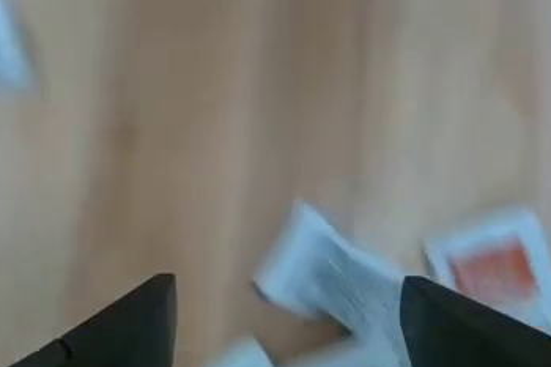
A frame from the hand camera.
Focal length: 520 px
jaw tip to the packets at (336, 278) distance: 0.037 m.
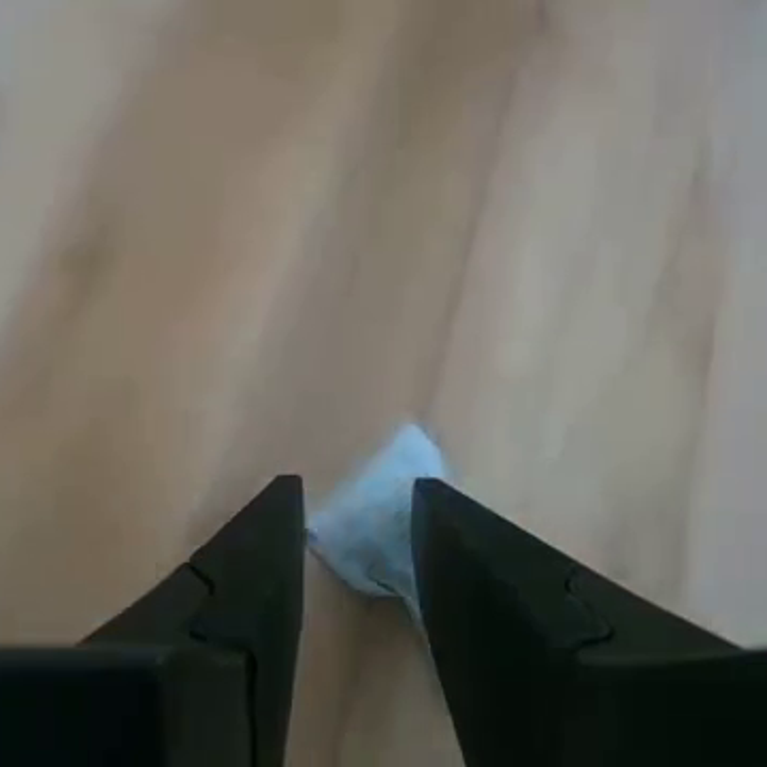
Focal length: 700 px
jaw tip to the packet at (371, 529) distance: 0.013 m.
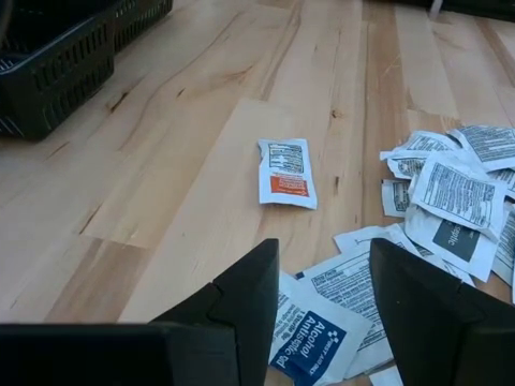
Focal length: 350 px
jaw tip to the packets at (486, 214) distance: 0.122 m.
